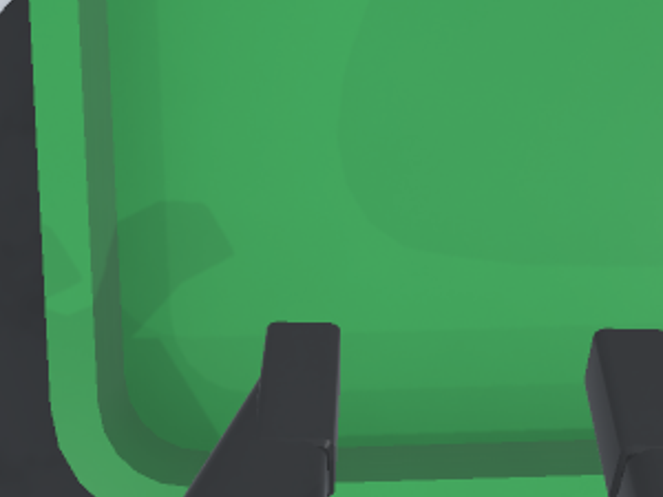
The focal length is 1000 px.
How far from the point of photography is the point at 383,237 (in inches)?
6.36

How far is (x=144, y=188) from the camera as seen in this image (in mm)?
162

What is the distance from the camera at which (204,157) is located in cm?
16.1

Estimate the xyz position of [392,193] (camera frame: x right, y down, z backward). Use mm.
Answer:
(10, -9, -161)

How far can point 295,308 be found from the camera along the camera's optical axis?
0.163 metres

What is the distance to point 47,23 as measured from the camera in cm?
14.3

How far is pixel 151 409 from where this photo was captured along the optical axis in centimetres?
16.6

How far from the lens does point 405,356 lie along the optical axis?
16.4 cm

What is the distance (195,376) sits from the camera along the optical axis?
0.165 metres
